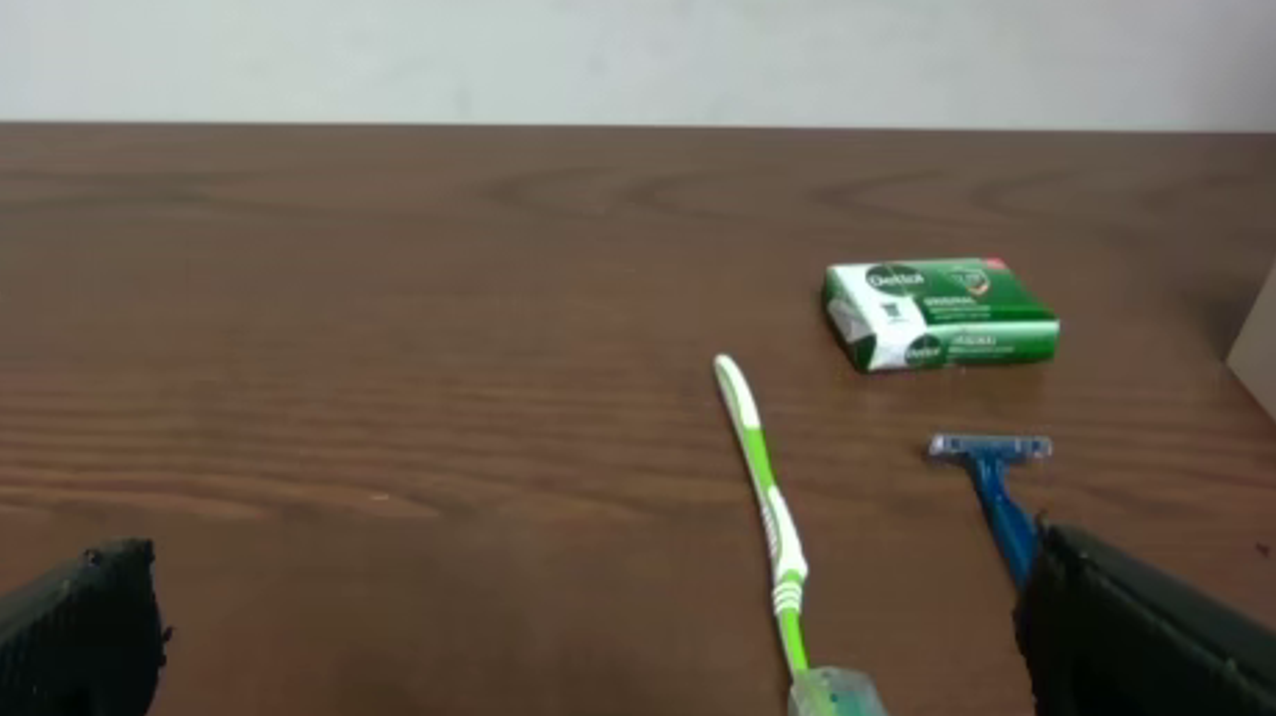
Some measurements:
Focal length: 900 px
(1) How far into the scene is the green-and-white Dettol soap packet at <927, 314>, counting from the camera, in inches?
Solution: 15.1 inches
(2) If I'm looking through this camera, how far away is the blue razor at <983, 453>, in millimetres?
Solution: 339 millimetres
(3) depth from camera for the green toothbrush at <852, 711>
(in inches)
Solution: 9.7 inches
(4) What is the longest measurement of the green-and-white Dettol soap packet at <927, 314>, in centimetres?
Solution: 9.3 centimetres
